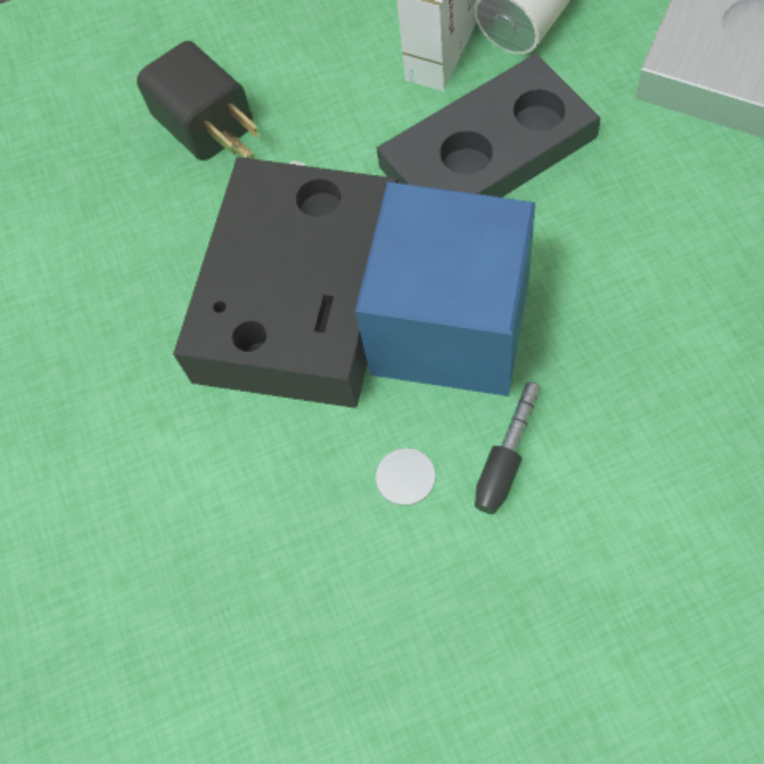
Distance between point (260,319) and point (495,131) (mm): 131
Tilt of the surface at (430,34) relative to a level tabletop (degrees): 90
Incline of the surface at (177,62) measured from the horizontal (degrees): 0
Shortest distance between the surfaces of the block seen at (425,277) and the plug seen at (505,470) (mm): 4
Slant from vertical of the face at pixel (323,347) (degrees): 90
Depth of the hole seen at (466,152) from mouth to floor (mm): 12
